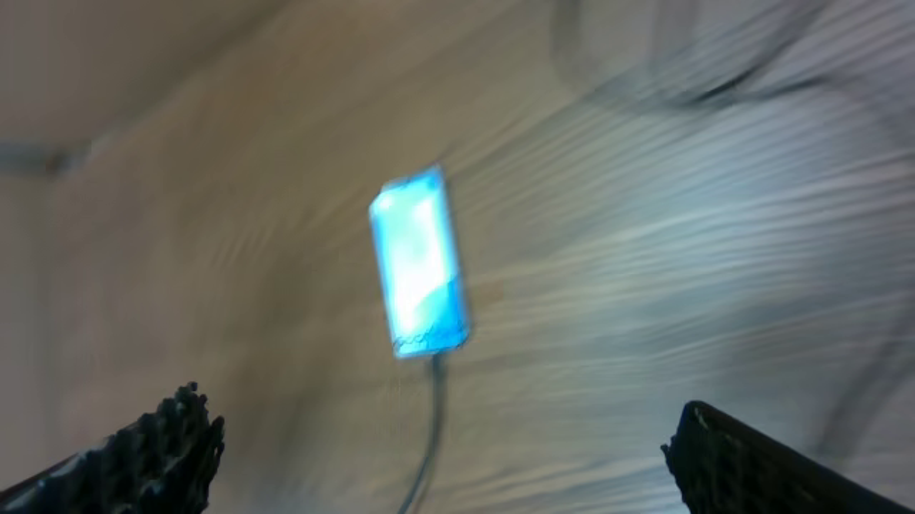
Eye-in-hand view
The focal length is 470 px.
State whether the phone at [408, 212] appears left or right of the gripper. left
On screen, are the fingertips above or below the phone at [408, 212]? below
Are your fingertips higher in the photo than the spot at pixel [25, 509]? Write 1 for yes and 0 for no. 1
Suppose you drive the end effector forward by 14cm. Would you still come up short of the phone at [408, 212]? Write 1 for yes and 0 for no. 1
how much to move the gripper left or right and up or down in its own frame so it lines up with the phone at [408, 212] 4.5cm left, 7.3cm down
